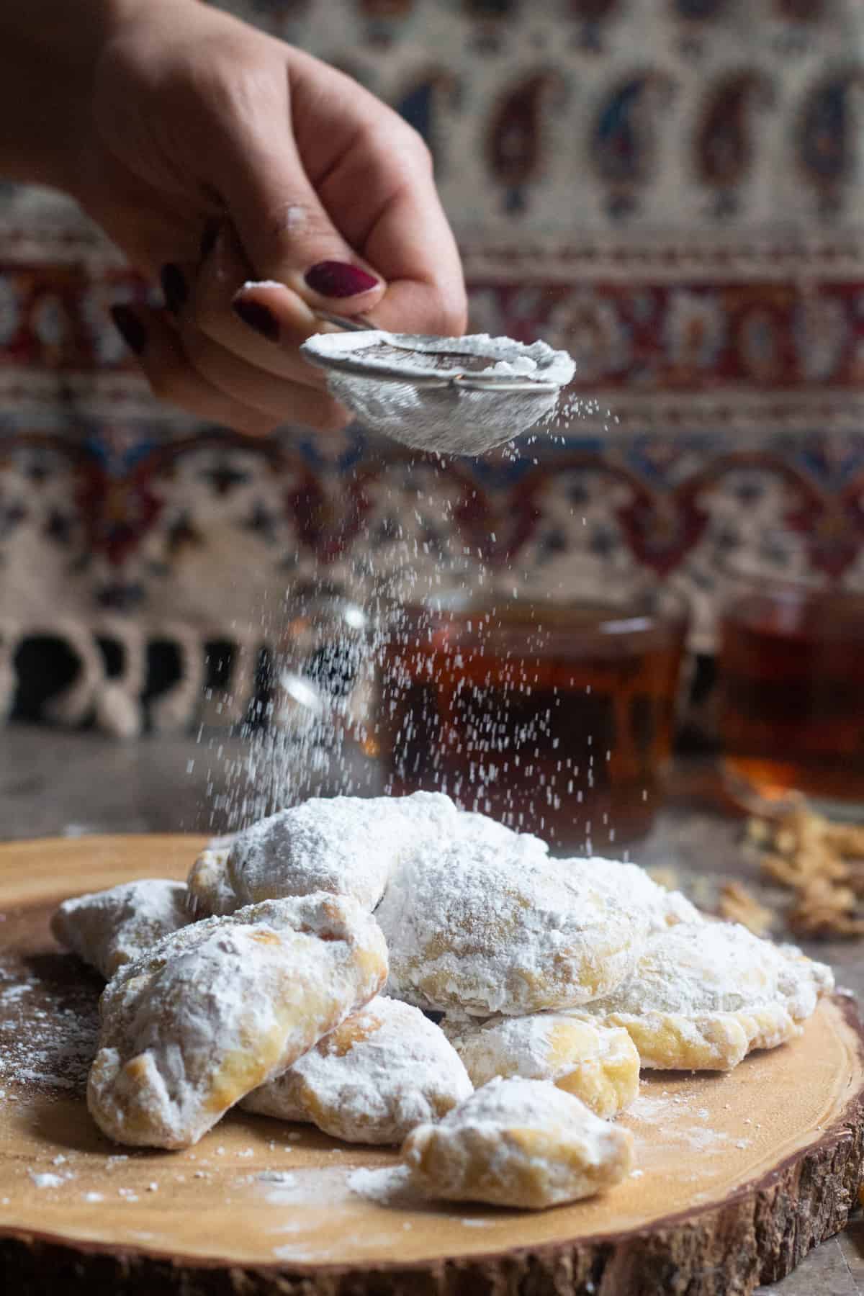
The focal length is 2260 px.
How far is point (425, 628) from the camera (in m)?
0.651
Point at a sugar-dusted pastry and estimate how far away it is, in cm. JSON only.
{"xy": [513, 924], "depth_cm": 46.9}
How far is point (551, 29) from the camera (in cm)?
80.1
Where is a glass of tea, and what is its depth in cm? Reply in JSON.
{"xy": [536, 709], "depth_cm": 62.8}
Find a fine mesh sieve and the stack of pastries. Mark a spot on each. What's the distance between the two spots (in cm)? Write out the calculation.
Fine mesh sieve: at (441, 384), depth ~ 49.3 cm
Stack of pastries: at (421, 993), depth ~ 47.8 cm
Gap in the image plane ~ 13.0 cm
Depth gap = 49.3 - 47.8 = 1.5 cm
Total distance = sqrt(gap in the image plane**2 + depth gap**2) = sqrt(13.0**2 + 1.5**2) = 13.1 cm
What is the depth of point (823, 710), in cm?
71.8
